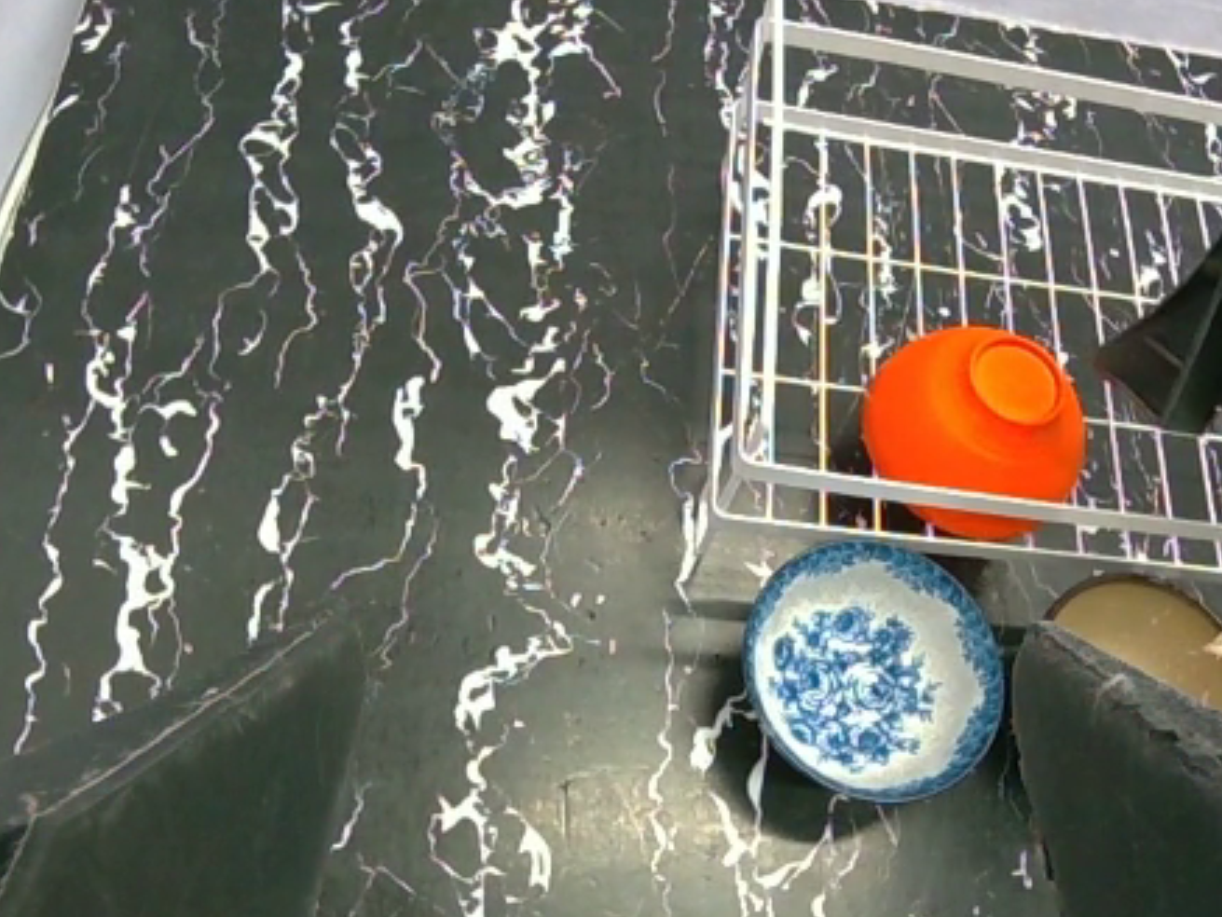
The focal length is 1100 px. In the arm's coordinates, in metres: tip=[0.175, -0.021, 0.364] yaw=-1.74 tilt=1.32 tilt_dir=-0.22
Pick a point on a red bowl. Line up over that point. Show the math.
Red bowl: at (971, 426)
Spot straight below the gripper: (520, 891)
Error right in the picture ~ 0.182 m
Error up in the picture ~ 0.195 m
Picture right, in the arm's axes = (cos(yaw), sin(yaw)) = (cos(-1.74), sin(-1.74)) = (-0.168, -0.986)
Picture up, in the arm's axes = (-sin(yaw), cos(yaw)) = (0.986, -0.168)
Move = error right * picture right + error up * picture up = 0.182 * (-0.168, -0.986) + 0.195 * (0.986, -0.168) = (0.162, -0.212) m
New position = tip + move = (0.175, -0.021) + (0.162, -0.212) = (0.337, -0.233) m
Distance to move = sqrt(0.162**2 + (-0.212)**2) = 0.267 m
Lined up to begin with (within 0.02 m)? 0.267 >= 0.02, so no
